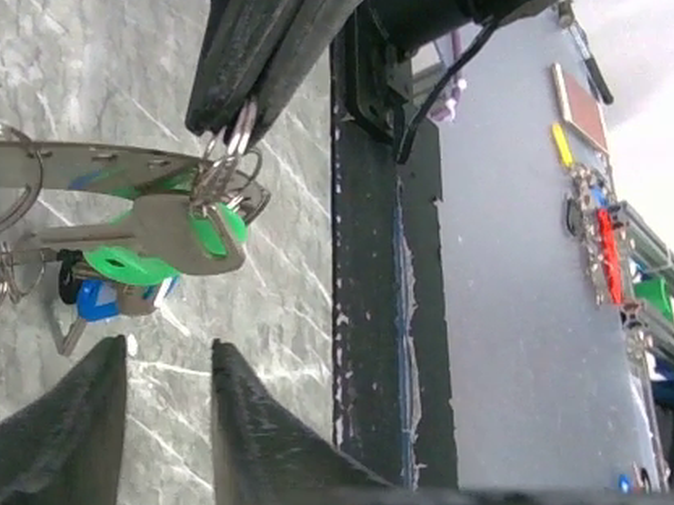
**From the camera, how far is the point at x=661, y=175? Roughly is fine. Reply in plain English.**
The point at x=661, y=175 sits 1.53 m from the camera.

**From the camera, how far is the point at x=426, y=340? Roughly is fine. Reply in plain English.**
The point at x=426, y=340 sits 0.46 m from the camera.

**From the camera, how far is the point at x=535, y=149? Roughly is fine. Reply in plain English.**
The point at x=535, y=149 sits 0.74 m from the camera.

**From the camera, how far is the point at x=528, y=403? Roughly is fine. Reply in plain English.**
The point at x=528, y=403 sits 0.57 m from the camera.

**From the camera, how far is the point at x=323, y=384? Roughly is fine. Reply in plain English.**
The point at x=323, y=384 sits 0.37 m from the camera.

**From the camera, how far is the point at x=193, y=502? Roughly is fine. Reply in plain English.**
The point at x=193, y=502 sits 0.28 m from the camera.

